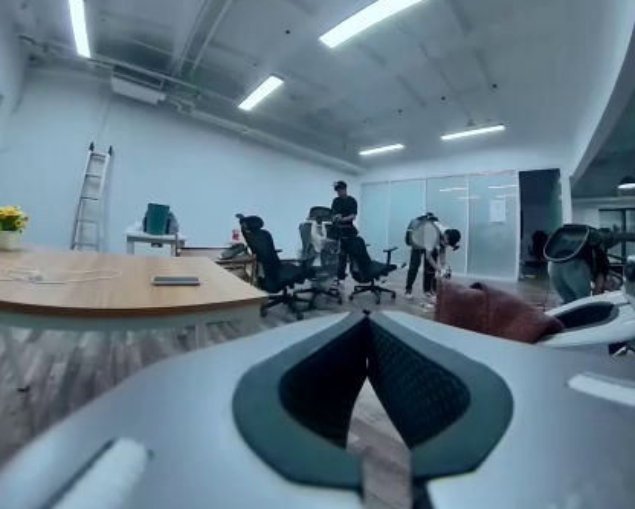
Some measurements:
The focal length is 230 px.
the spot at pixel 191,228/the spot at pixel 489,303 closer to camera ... The spot at pixel 489,303
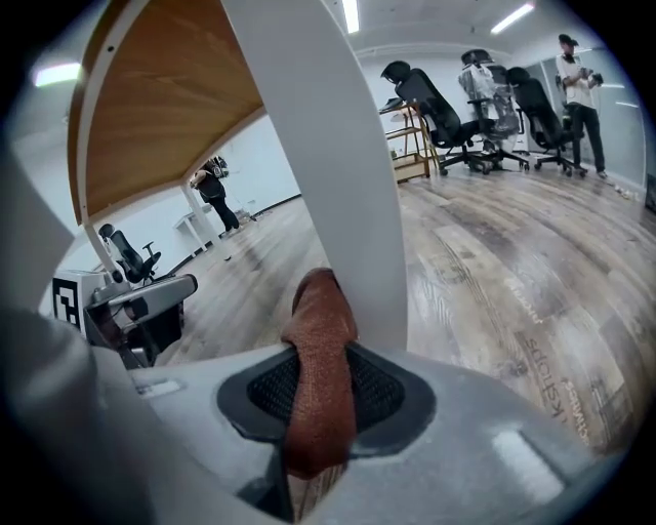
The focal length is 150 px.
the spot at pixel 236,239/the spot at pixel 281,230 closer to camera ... The spot at pixel 281,230
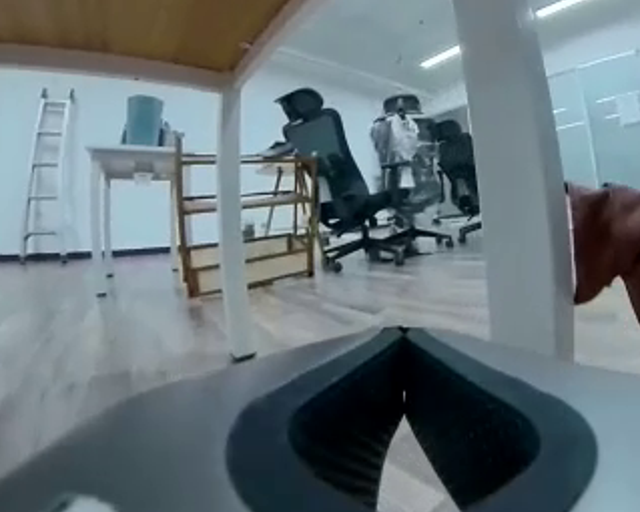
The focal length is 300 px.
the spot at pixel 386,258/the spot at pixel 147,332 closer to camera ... The spot at pixel 147,332
